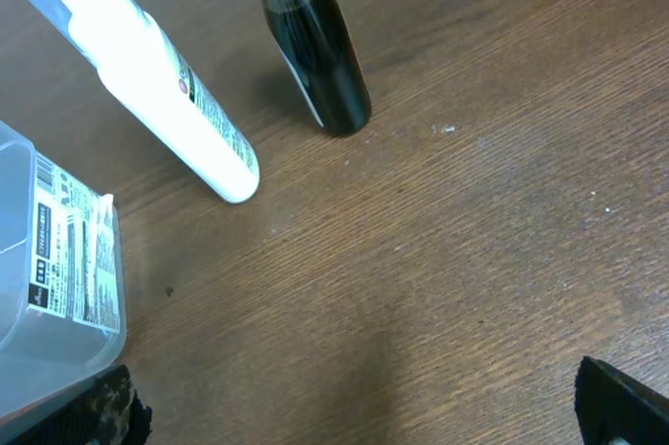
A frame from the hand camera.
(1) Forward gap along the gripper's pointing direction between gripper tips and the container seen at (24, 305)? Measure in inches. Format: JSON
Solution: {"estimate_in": 3}
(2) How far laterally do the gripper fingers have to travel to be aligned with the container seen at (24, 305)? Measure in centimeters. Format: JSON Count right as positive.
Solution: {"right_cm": -13}
